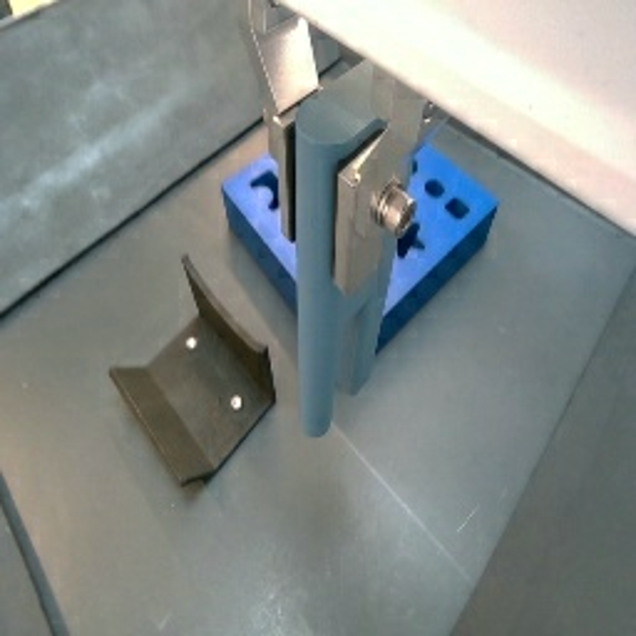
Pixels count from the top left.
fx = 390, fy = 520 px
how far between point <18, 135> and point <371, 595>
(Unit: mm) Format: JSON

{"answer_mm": 531}

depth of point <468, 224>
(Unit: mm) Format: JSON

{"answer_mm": 418}

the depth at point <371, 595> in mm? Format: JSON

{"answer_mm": 308}

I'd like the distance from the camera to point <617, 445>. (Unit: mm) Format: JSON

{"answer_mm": 307}

